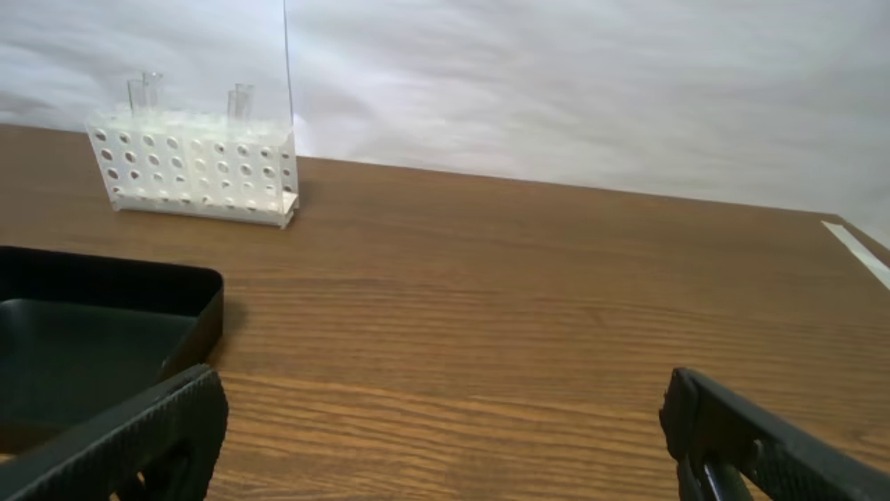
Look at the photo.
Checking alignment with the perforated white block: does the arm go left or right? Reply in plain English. left
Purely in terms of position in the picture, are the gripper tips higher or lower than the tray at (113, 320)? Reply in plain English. The gripper tips are lower in the picture.
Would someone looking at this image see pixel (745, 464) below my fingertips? Yes.
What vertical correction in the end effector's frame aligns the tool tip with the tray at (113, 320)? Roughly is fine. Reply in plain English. Go 129 millimeters down.
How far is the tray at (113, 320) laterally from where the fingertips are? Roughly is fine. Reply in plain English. Something like 249 millimeters to the left.
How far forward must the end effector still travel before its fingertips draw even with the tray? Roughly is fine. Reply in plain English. 195 millimeters ahead.
